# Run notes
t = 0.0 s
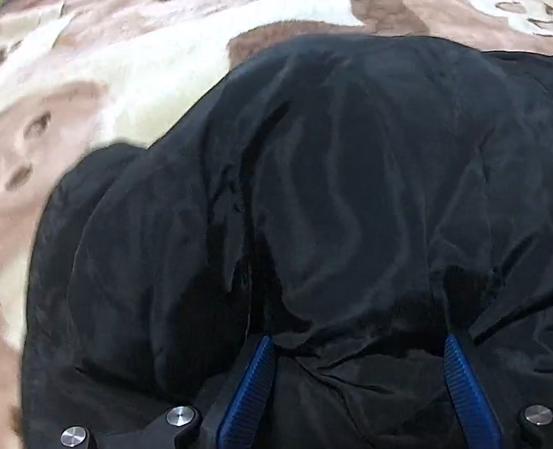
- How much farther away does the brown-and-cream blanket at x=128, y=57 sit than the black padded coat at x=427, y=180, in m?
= 0.257
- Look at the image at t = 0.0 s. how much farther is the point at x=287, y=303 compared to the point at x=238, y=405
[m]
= 0.030
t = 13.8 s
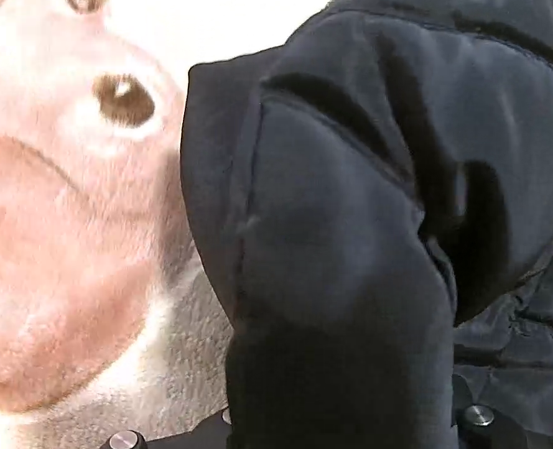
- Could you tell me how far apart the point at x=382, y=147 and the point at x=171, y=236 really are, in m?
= 0.127
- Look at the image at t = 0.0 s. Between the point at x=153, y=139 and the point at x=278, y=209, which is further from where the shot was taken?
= point at x=153, y=139
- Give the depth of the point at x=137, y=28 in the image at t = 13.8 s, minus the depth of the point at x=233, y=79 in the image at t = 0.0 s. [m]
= 0.078
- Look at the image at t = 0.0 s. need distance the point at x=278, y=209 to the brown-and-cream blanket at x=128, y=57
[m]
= 0.345
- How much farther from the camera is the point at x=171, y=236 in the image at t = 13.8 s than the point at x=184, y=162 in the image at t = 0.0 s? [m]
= 0.061
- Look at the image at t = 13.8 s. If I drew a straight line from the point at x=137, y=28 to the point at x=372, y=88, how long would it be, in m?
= 0.190
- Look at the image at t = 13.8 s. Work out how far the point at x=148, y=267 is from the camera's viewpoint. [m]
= 0.170
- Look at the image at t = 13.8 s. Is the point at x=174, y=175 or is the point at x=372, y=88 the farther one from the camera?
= point at x=174, y=175
